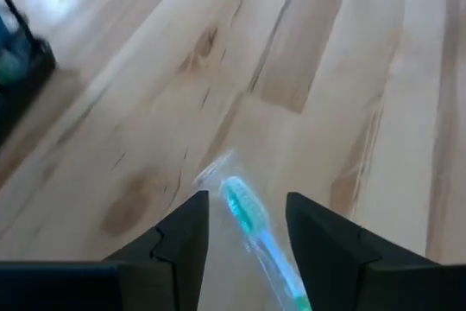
The fingertips would come level with the toothbrush at x=255, y=226 after a forward move of 1.0 in.
Relative to where the gripper currently aims, the toothbrush at x=255, y=226 lies 0.3 in right and 1.0 in down.
